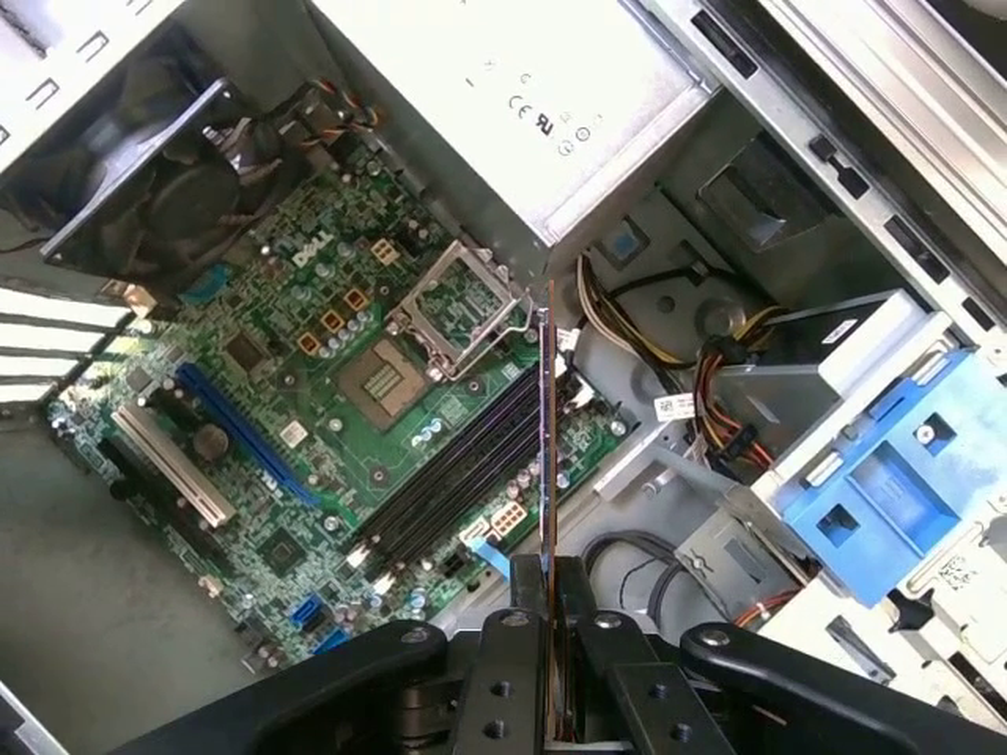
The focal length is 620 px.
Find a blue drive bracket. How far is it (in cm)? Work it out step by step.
Pixel: (924, 456)
Endpoints: (862, 418), (957, 523)
Apparent span = sqrt((957 - 862)^2 + (523 - 418)^2) = 142 px
True span ≈ 4.4 cm
Distance from the camera = focal length * true span / apparent span = 620 * 4.4 / 142 = 19.2 cm
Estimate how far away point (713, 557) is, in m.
0.312
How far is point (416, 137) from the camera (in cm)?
25.6
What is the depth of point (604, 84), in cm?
21.1
